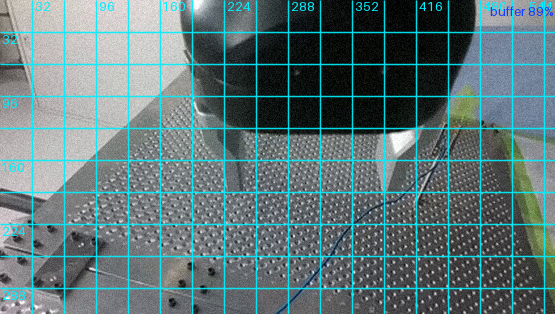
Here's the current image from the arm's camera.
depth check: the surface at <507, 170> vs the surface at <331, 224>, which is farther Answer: The surface at <507, 170>, by depth.
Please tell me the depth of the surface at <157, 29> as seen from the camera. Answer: 1589 mm or so.
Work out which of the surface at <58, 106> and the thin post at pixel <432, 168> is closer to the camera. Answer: Going with the thin post at pixel <432, 168>.
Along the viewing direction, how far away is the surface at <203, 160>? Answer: Estimated at 754 mm.
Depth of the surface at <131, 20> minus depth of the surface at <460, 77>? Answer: The surface at <131, 20> sits 316 mm further back.
